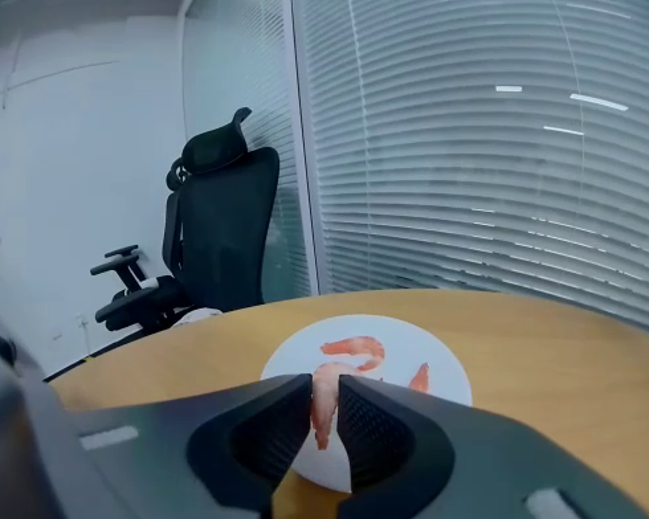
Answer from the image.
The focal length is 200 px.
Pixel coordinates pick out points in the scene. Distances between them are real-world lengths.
1. Kindly provide the distance between the point at (376, 264) and the point at (415, 130). A rough figure will do.
Around 29 cm.
2. What's the extra depth of the point at (269, 172) beyond the point at (212, 339)? A rough figure will do.
Around 28 cm deeper.
3. Depth of the point at (264, 122) from the viewer? A rough figure will do.
Looks like 53 cm.
4. Given the point at (376, 264) and the point at (212, 311), return the one closer to the camera.
The point at (376, 264) is closest.
5. Tell me how far into the scene the point at (245, 178) sits, measured from the camera. A rough figure will do.
That's 52 cm.
6. Give me the depth of the point at (415, 130). A rough figure will do.
30 cm.
7. What's the length of the vector from the point at (269, 172) to the point at (245, 178)? A rough figure will do.
approx 9 cm
8. Estimate the true distance between the point at (212, 339) and the point at (264, 122). A rough figure will do.
I'd say 60 cm.
